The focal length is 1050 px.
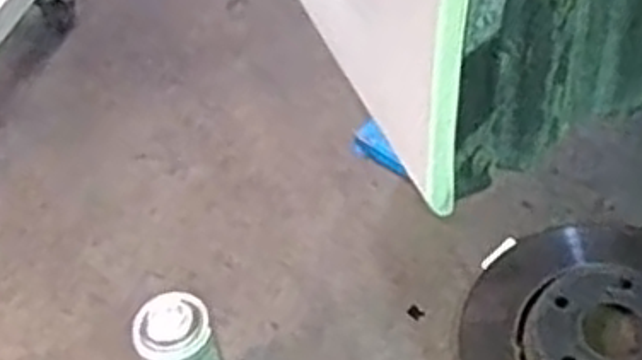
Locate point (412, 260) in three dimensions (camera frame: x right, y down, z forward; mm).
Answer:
(96, 84, 1101)

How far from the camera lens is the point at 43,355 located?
1077 millimetres

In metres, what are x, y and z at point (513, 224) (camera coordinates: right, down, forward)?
(0.211, 0.049, 1.141)

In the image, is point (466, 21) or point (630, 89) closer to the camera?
point (466, 21)

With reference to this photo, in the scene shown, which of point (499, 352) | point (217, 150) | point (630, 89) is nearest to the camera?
point (630, 89)

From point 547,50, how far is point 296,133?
2.358 feet

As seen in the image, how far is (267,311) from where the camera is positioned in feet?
3.538

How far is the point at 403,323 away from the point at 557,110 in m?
0.482

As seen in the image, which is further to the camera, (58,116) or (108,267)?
(58,116)

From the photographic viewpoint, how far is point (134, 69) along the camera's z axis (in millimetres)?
1380

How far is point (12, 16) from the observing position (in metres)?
1.273

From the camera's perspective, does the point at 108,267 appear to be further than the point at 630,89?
Yes

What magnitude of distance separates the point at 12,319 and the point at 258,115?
1.235 feet

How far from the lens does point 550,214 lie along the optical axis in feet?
3.752

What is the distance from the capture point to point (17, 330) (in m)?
1.104

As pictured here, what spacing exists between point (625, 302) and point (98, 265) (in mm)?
550

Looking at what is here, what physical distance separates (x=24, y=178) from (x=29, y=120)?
97mm

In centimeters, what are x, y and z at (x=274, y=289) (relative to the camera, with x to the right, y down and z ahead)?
(-4.7, 11.2, 109.8)

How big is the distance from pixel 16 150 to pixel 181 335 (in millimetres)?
496

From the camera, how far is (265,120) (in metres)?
1.294

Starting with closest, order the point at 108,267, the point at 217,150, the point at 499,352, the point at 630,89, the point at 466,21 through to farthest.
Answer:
1. the point at 466,21
2. the point at 630,89
3. the point at 499,352
4. the point at 108,267
5. the point at 217,150

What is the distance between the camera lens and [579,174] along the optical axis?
1.208 metres

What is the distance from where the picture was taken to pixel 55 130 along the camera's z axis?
4.276 ft
